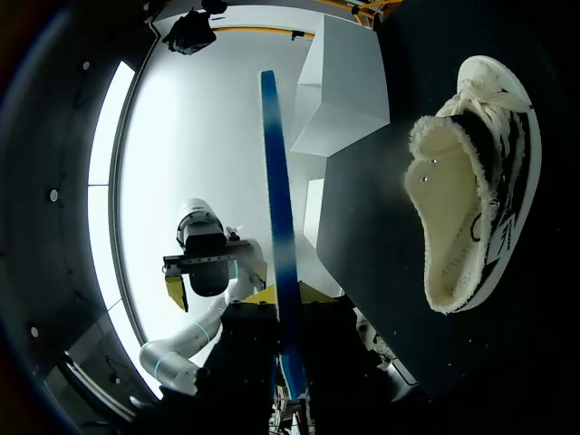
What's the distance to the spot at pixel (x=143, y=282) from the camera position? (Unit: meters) about 1.336 m
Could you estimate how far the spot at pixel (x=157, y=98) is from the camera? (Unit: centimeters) about 122.1 cm
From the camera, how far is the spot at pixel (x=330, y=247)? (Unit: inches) about 23.1 in
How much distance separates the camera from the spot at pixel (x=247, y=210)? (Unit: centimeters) about 148.3 cm
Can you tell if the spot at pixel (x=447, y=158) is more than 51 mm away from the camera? yes
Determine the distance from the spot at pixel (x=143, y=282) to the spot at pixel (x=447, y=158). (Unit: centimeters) about 208.8 cm
